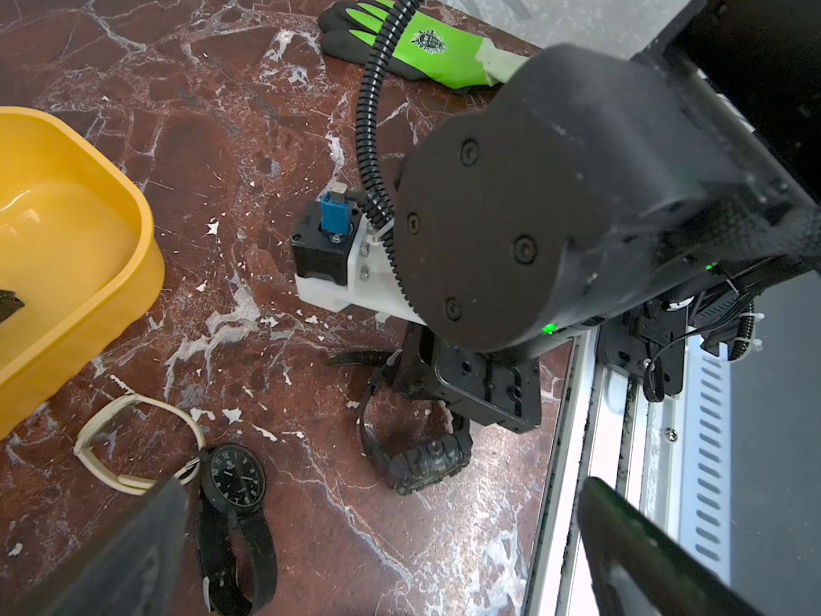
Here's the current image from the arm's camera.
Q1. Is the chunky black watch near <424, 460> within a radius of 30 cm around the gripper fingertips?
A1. Yes

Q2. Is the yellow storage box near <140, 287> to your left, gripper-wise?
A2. Yes

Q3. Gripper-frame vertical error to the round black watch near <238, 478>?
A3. It's 0.119 m down in the gripper's frame.

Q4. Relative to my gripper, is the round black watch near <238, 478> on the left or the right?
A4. The answer is left.

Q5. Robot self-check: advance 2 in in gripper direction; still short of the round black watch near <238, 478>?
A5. Yes

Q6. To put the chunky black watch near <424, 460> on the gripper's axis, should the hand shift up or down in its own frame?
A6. The gripper should go down.

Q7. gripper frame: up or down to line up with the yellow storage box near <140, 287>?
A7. Move down.

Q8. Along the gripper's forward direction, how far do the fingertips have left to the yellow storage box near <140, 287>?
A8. Estimated 0.157 m.

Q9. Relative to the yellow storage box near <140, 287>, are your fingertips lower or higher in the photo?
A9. The fingertips are lower in the photo.

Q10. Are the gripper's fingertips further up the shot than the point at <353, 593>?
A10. Yes.

